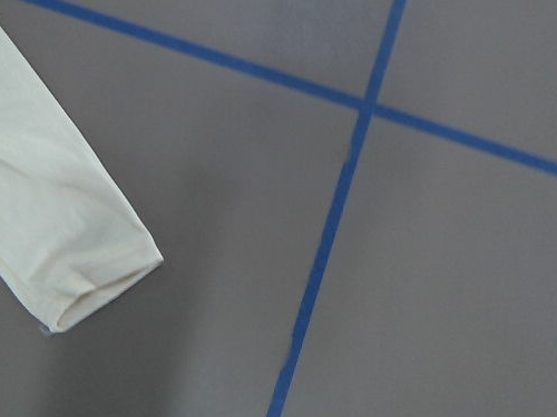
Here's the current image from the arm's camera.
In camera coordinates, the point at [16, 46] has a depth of 37.7cm.
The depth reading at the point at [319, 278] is 38.5cm.
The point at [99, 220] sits 36.9cm from the camera.
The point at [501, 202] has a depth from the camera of 40.1cm.
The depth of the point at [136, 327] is 37.1cm.
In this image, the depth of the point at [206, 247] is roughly 37.9cm.
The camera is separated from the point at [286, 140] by 39.0cm.
